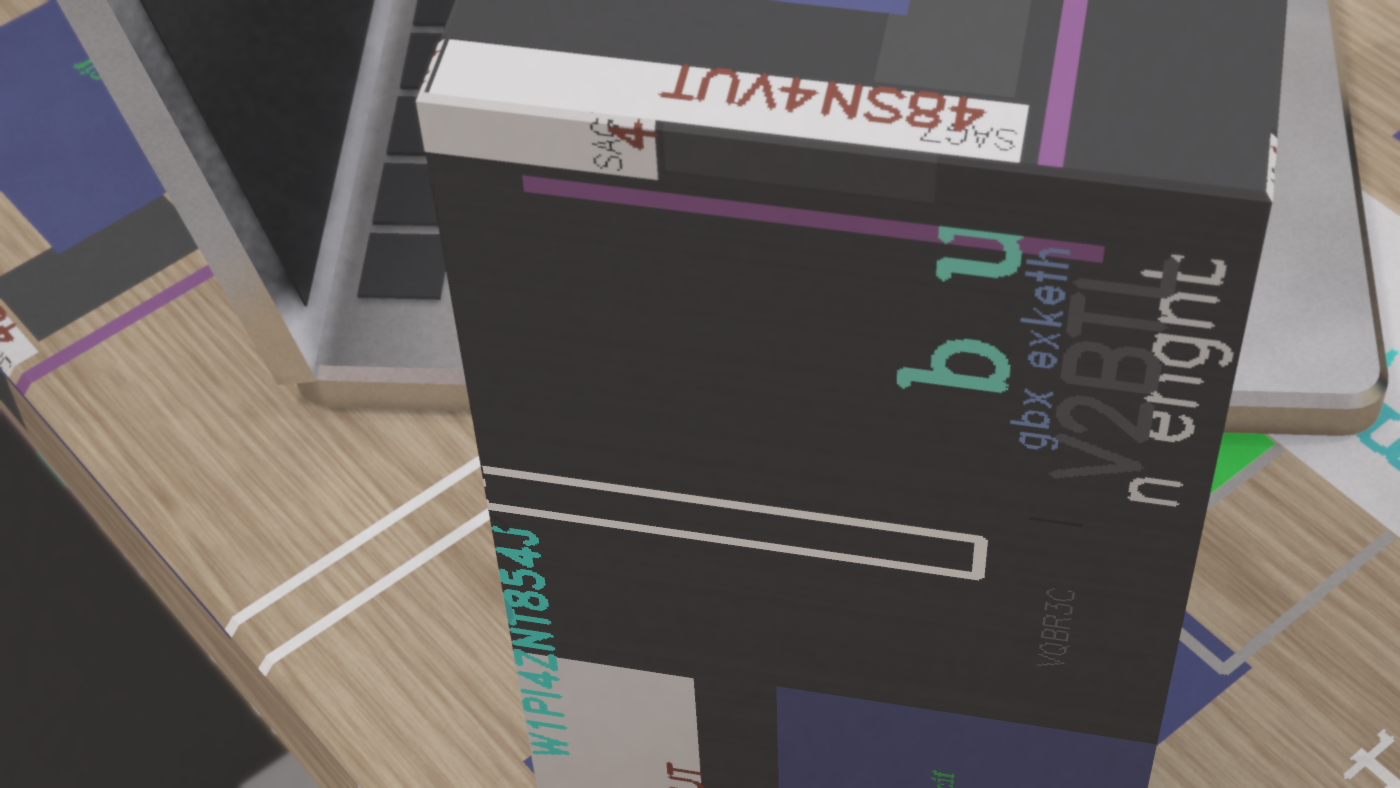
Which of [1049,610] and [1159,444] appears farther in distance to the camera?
[1049,610]

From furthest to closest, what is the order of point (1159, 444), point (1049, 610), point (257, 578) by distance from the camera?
point (257, 578)
point (1049, 610)
point (1159, 444)

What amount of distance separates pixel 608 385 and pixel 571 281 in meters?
0.020

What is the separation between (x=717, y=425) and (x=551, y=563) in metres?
0.045

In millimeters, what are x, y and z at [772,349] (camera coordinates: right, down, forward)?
(9, -6, 301)

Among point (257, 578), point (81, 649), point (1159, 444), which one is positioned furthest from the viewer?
point (81, 649)

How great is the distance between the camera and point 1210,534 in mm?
436

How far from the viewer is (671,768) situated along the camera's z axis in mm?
388

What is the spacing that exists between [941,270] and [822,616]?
0.255 ft

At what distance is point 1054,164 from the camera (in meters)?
0.269

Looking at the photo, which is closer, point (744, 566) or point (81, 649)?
point (744, 566)

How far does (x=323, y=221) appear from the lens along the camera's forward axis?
1.519 feet

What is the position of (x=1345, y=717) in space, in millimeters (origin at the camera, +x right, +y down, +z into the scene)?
(109, 55, 411)

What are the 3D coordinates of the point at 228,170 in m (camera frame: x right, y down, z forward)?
(-0.082, -0.039, 0.422)

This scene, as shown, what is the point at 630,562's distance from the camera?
345 millimetres

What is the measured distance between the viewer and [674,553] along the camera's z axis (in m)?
0.341

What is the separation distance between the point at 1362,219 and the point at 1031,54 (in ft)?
0.684

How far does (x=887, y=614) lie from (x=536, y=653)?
0.059 m

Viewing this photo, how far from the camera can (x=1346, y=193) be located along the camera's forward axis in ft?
1.545

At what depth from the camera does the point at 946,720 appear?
0.360 m

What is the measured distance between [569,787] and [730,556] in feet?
0.258

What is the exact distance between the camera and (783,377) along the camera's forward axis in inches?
12.02

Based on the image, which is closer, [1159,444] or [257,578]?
[1159,444]
